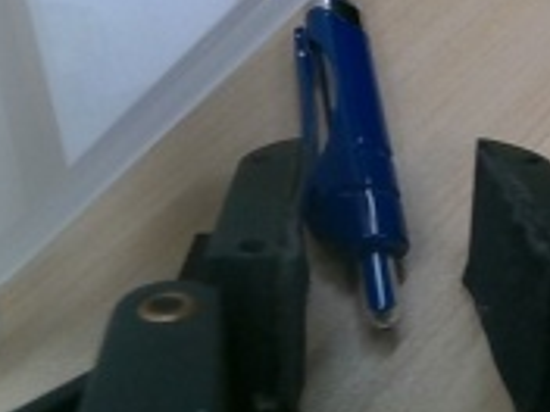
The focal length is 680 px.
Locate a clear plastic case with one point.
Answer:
[117, 1]

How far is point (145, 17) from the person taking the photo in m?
0.083

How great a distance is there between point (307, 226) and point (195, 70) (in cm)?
3.8

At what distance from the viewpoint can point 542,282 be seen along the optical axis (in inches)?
2.81

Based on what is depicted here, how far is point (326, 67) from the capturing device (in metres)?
0.124

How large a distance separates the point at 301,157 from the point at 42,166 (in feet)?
0.114

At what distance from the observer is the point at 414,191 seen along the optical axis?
119 mm

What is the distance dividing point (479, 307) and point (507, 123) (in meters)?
0.039

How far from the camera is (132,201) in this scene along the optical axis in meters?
0.120

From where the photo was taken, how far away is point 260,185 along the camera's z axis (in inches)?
3.39

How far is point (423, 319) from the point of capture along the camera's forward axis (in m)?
0.109

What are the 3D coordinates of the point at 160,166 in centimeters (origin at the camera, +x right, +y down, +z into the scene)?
(-2.0, -0.7, 12.3)

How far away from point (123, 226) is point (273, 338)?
0.168ft

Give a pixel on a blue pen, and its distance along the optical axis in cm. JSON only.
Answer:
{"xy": [351, 148], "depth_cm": 10.6}

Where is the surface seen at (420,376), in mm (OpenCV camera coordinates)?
(22, 26, 104)

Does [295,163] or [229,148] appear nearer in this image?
[295,163]

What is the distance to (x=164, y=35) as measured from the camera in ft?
0.264

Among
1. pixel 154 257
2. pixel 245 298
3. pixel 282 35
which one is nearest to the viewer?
pixel 245 298

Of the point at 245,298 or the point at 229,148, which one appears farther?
the point at 229,148
